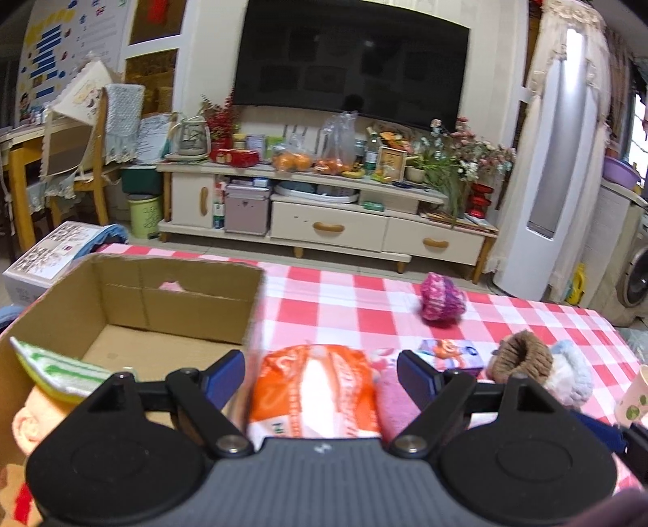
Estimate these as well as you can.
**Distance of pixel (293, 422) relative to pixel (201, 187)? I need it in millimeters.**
1294

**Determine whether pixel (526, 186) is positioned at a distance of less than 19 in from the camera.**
no

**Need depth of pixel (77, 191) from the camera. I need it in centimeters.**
130.9

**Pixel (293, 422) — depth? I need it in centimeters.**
17.4

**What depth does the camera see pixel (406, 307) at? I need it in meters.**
0.423

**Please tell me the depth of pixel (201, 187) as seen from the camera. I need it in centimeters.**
123.5

